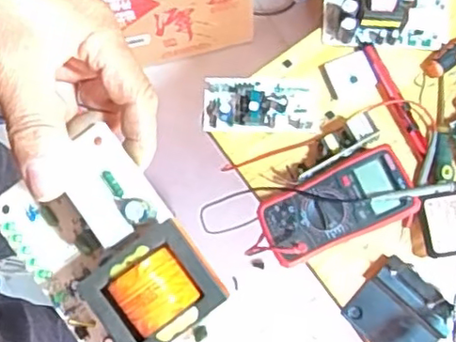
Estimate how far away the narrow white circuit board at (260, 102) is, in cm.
78.1
